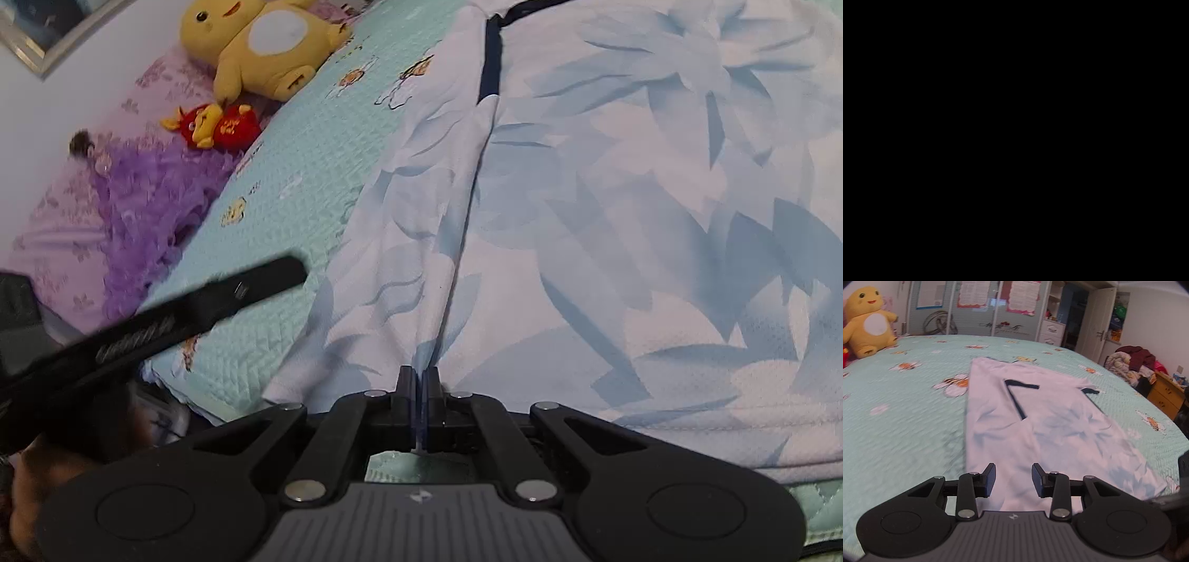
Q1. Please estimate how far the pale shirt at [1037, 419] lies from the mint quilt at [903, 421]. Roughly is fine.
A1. 27 centimeters

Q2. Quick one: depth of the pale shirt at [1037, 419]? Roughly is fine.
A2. 33 centimeters

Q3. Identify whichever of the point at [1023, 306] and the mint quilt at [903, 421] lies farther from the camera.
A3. the point at [1023, 306]

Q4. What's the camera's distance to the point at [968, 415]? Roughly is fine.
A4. 31 centimeters

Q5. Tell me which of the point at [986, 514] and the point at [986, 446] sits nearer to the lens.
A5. the point at [986, 514]

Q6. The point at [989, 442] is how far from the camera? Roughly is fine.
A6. 25 centimeters

